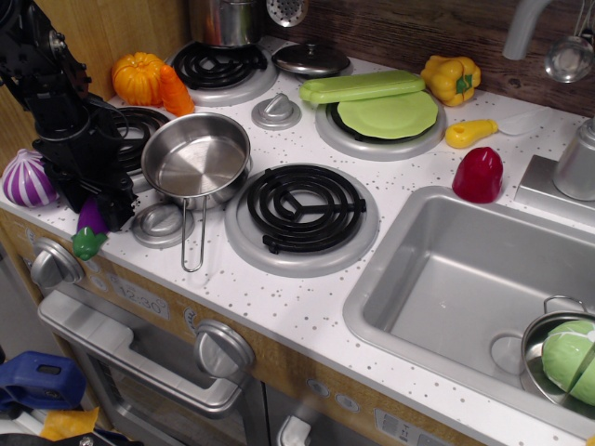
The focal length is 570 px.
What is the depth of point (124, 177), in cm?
44.7
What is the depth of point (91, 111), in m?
0.43
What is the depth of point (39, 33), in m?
0.34
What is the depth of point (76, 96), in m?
0.40
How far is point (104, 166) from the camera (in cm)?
45.5
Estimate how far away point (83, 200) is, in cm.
51.1
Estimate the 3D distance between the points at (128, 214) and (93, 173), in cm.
6.1
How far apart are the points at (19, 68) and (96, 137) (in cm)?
9.4
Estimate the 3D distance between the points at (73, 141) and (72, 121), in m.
0.02
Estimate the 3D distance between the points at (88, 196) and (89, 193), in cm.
0.3
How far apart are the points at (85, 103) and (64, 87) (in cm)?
2.2
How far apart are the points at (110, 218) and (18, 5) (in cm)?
20.8
